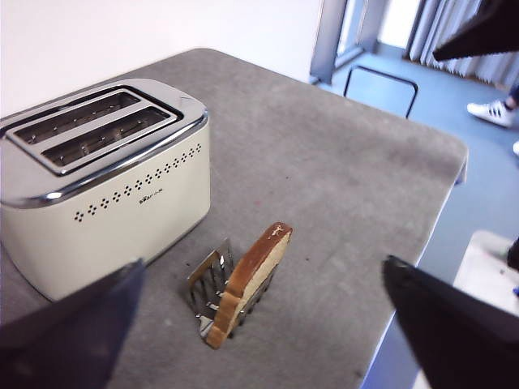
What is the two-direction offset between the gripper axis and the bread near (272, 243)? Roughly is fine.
Right: 0.01 metres, then down: 0.09 metres.
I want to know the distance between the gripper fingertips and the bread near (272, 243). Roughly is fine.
0.22 metres.
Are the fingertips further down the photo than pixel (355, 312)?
No.
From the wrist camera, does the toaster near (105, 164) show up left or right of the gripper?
Left.
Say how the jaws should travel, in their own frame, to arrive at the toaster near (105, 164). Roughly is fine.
Left: 0.16 metres, then down: 0.03 metres, then forward: 0.23 metres.
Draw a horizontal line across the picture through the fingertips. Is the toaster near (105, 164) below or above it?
Above.
